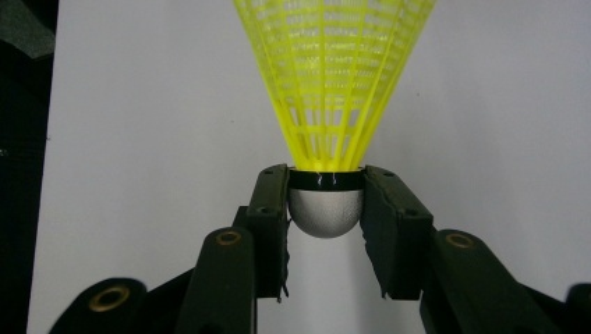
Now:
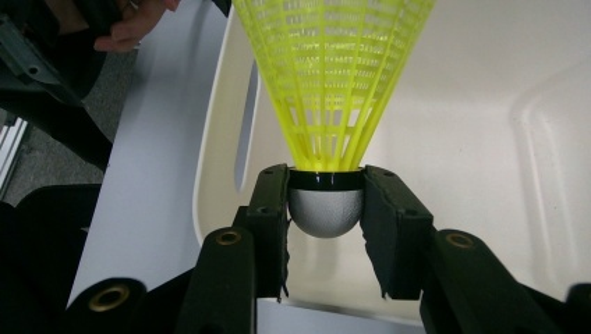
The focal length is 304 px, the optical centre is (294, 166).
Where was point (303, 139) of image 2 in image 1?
moved
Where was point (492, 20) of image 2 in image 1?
out of view
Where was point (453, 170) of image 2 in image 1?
out of view
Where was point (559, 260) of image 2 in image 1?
out of view
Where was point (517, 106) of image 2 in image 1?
out of view
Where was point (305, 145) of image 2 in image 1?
moved
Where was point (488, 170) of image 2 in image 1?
out of view
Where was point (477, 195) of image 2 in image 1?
out of view
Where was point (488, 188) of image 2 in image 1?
out of view
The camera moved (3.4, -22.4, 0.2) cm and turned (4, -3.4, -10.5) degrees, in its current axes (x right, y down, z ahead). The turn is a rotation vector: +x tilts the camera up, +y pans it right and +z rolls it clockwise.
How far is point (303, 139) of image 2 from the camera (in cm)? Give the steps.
Match in image 1: it moved, so can't triangulate
Depth ~ 8.9 cm
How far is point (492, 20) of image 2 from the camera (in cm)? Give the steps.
Match in image 1: out of view, so can't triangulate
Depth ~ 20.3 cm
